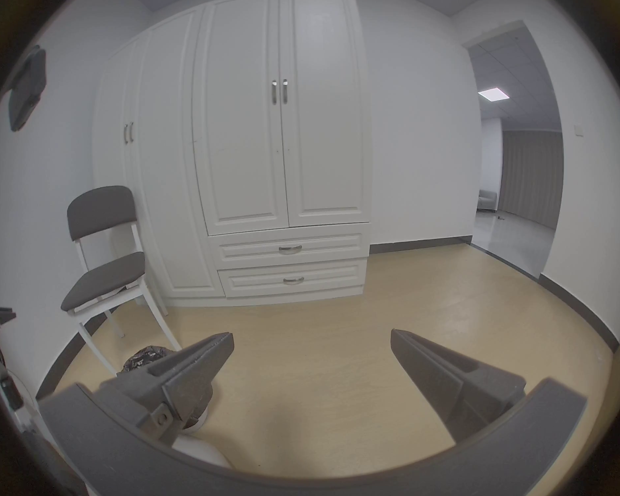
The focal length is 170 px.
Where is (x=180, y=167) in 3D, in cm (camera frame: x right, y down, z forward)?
(-59.2, -37.1, 61.9)

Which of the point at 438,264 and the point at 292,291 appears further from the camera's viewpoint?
the point at 438,264

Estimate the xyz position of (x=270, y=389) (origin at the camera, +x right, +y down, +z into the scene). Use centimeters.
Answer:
(-14.0, 51.0, 50.0)

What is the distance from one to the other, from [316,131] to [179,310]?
1254 mm

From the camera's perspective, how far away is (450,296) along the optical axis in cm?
87.8

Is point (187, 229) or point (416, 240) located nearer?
point (187, 229)

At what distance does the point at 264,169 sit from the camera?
0.68 m

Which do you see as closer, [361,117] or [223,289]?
[361,117]

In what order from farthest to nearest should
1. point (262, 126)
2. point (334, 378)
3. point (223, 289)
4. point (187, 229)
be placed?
point (223, 289) → point (187, 229) → point (262, 126) → point (334, 378)

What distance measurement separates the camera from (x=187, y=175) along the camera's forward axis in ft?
2.10

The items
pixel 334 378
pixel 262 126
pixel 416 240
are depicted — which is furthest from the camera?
pixel 416 240

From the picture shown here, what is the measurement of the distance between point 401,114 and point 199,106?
55.59 inches

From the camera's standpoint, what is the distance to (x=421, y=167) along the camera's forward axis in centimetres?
125.3

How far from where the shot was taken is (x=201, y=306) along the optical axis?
921 millimetres

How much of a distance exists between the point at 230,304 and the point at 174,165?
0.80 meters

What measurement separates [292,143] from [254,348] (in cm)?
90.5

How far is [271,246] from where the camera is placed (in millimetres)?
801

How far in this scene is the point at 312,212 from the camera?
77.5cm

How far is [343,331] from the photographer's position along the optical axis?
0.75 metres

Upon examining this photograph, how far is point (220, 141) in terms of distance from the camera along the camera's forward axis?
60.8 cm

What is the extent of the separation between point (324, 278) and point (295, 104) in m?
0.84

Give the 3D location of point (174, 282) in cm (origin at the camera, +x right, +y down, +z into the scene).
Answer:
(-79.7, 20.3, 83.0)

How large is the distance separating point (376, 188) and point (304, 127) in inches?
33.63
